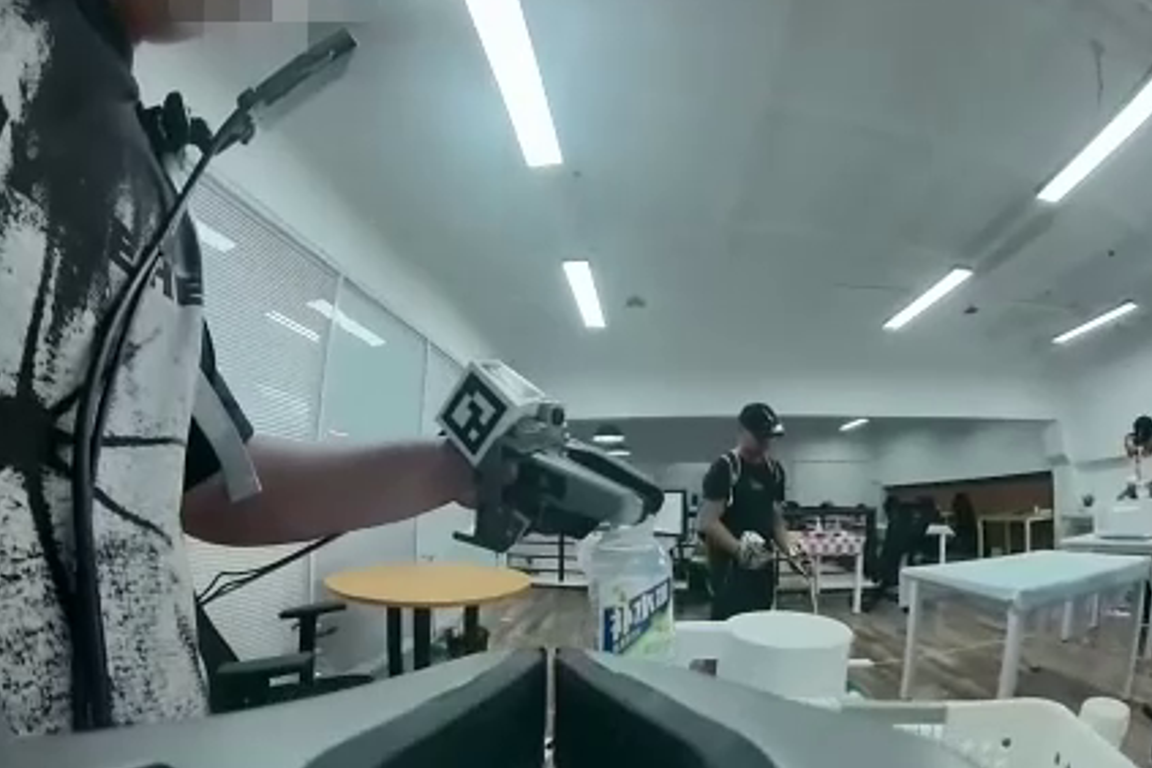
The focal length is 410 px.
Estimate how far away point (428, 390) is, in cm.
329.7
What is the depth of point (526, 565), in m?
5.66
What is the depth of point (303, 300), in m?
1.92
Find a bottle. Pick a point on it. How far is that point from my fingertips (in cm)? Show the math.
Where the fingertips would meet: pixel (523, 639), depth: about 10.7 cm
Bottle: pixel (627, 565), depth: about 28.3 cm
Ahead = object depth - fingertip depth = 28.3 - 10.7 = 17.6 cm
Right of the fingertips: about 6.3 cm
Down from the fingertips: about 3.2 cm
Straight-line distance = sqrt(ahead^2 + right^2 + down^2) = sqrt(17.6^2 + 6.3^2 + 3.2^2) = 19.0 cm
